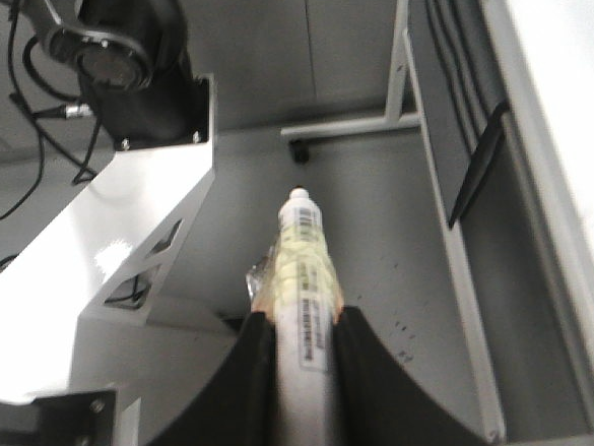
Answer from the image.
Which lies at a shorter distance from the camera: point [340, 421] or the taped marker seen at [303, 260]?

point [340, 421]

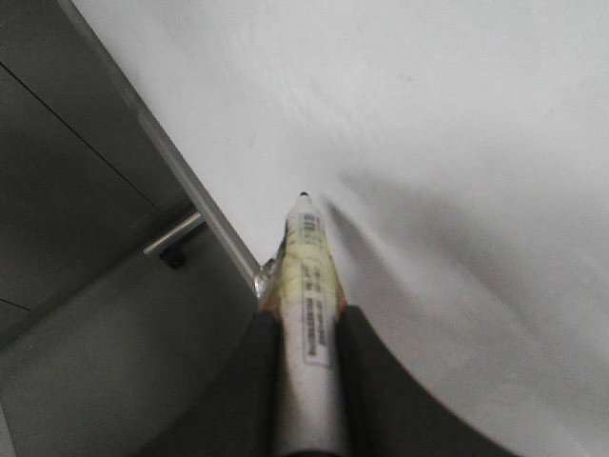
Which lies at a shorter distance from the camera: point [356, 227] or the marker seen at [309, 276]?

the marker seen at [309, 276]

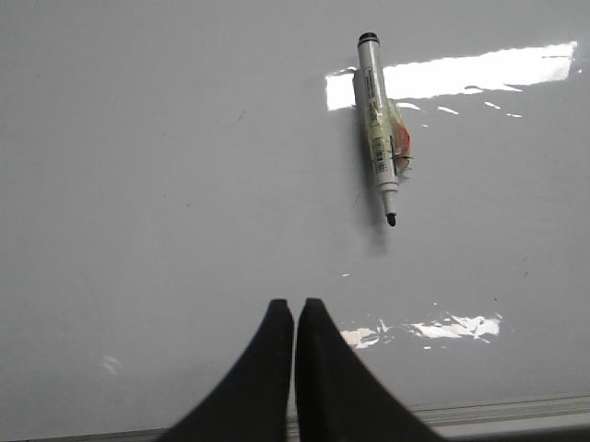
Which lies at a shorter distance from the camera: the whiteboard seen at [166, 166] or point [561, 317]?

point [561, 317]

